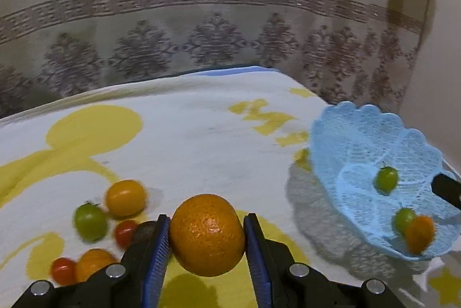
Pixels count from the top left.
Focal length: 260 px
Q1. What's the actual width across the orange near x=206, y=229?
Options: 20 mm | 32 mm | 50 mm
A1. 32 mm

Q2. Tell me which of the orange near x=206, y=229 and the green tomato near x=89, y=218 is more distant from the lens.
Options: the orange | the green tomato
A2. the green tomato

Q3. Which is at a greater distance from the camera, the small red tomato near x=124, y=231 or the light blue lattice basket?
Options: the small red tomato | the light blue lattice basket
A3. the light blue lattice basket

